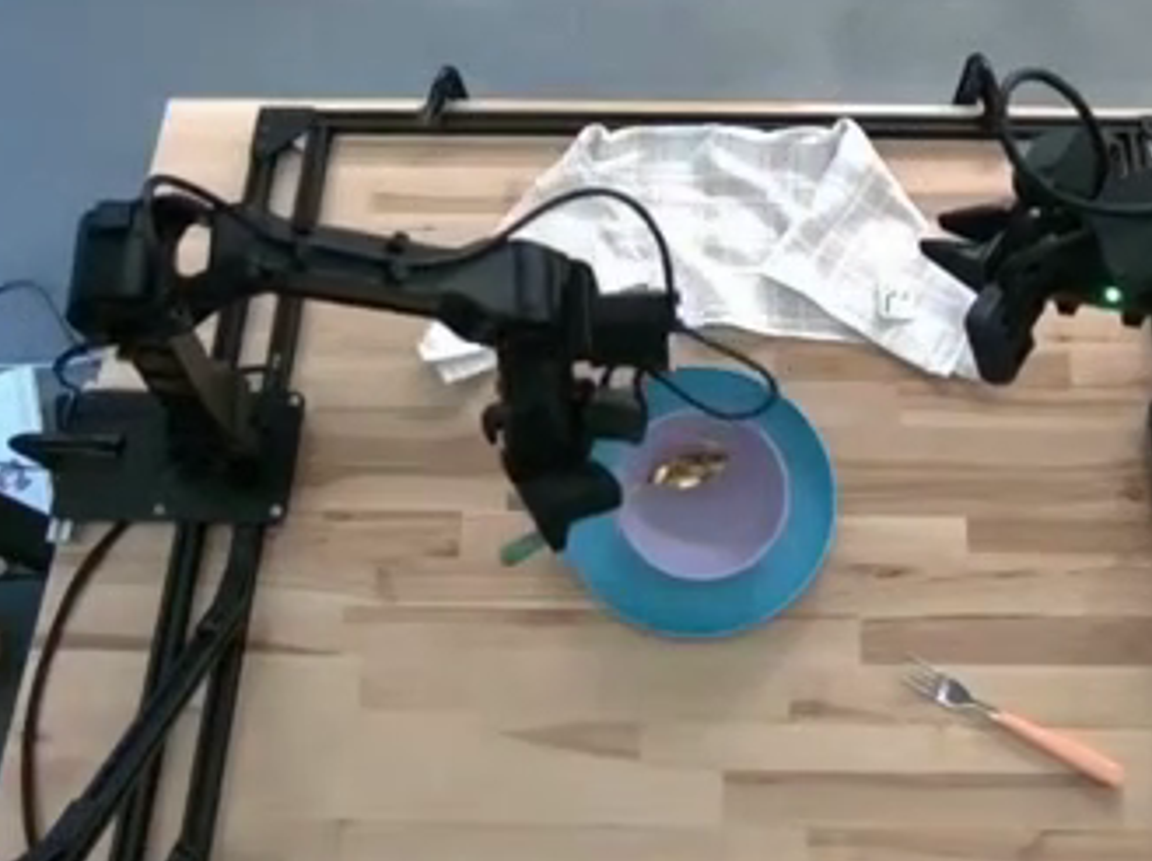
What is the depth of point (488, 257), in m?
0.762
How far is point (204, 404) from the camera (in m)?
0.857
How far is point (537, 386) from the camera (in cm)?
83.6
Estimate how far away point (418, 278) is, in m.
0.732
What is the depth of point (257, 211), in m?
0.688
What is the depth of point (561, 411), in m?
0.849
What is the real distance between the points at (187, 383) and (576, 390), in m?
0.283
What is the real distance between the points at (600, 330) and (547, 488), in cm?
12.1
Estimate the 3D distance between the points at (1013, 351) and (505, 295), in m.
0.334
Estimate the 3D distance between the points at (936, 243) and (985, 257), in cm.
6.1
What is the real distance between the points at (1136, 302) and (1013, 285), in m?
0.070
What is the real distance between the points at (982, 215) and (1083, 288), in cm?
9.4
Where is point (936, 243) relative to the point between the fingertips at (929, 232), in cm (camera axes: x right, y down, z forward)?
0.0, 0.8, -2.3
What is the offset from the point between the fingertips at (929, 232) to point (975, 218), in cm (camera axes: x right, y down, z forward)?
2.7, -0.8, -1.4
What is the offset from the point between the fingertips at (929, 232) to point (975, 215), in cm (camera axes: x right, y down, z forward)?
2.6, -1.0, -1.7
